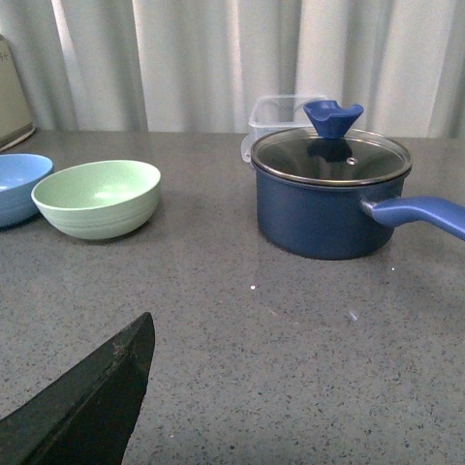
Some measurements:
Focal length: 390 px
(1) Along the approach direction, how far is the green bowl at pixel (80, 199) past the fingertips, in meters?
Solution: It's 0.346 m.
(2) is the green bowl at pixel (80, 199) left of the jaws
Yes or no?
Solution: Yes
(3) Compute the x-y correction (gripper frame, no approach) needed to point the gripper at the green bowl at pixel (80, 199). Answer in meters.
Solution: It's 0.241 m to the left and 0.122 m down in the gripper's frame.
